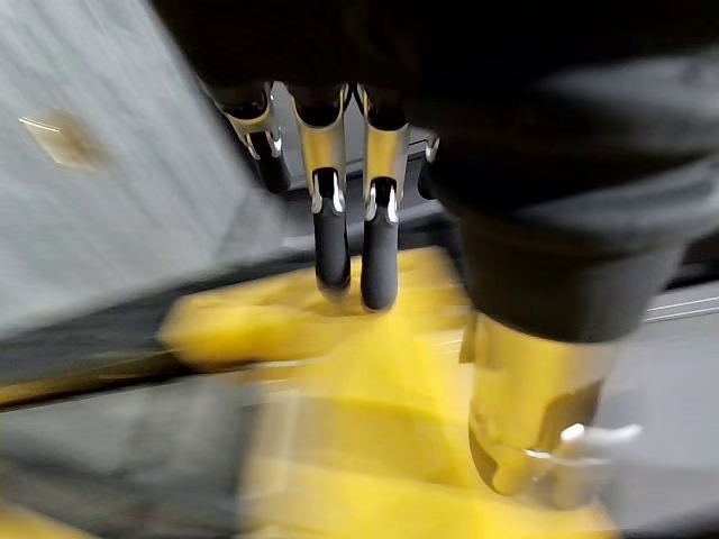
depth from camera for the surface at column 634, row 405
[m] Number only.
0.157
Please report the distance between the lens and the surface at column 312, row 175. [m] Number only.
0.129
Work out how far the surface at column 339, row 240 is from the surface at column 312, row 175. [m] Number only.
0.027
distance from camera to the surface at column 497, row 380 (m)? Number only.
0.099
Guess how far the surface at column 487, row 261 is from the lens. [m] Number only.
0.072
